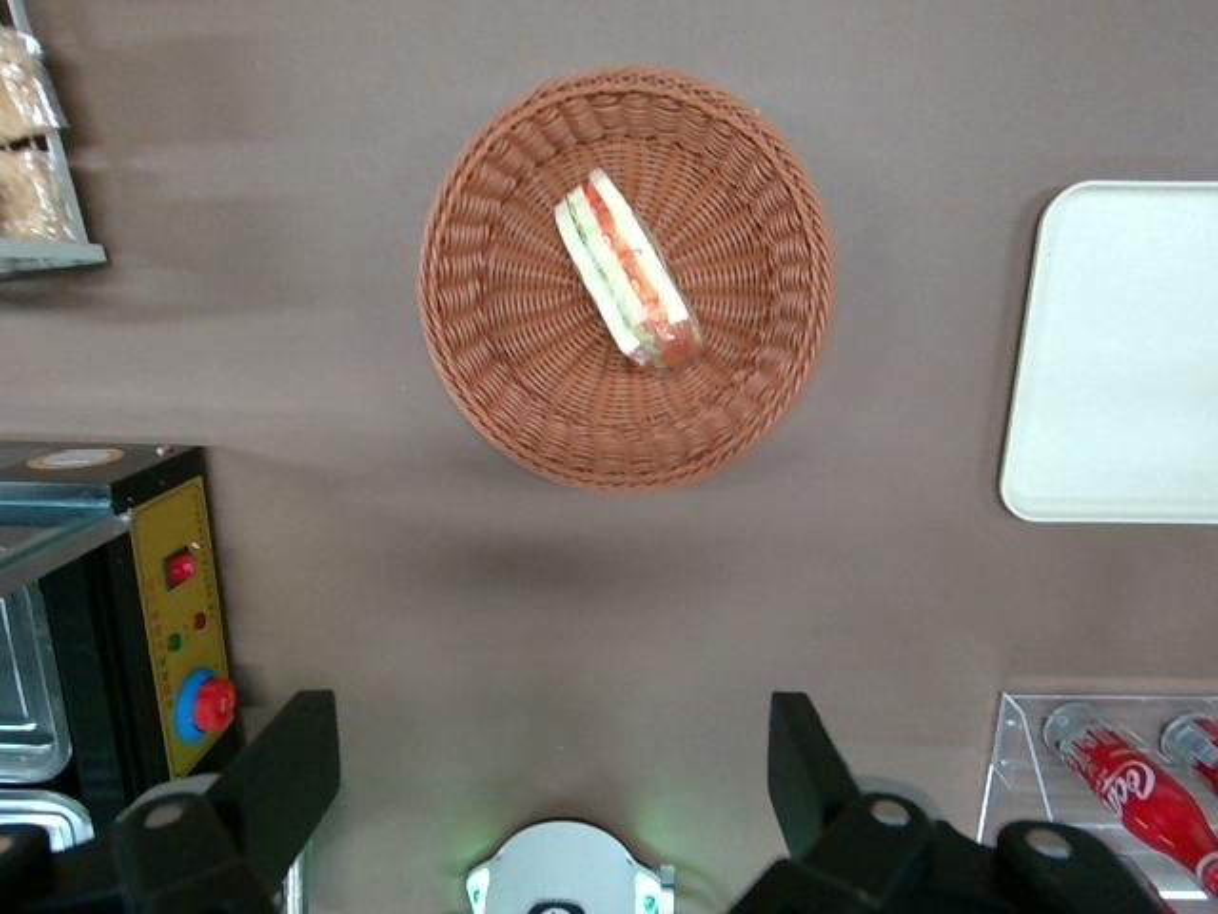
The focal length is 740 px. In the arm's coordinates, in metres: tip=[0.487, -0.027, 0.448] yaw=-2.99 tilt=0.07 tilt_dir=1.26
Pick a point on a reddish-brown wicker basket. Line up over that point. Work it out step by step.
Reddish-brown wicker basket: pixel (530, 362)
Where the gripper would land: (612, 408)
Offset right in the image ~ -0.065 m
Offset up in the image ~ 0.037 m
Image right, in the arm's axes = (cos(yaw), sin(yaw)) = (cos(-2.99), sin(-2.99)) = (-0.989, -0.151)
Image up, in the arm's axes = (-sin(yaw), cos(yaw)) = (0.151, -0.989)
Move = offset right * image right + offset up * image up = -0.065 * (-0.989, -0.151) + 0.037 * (0.151, -0.989) = (0.070, -0.027) m
New position = tip + move = (0.487, -0.027) + (0.070, -0.027) = (0.557, -0.054) m
Distance to move = sqrt(0.070**2 + (-0.027)**2) = 0.075 m
Lined up before the move (within 0.02 m)? 0.075 >= 0.02, so no
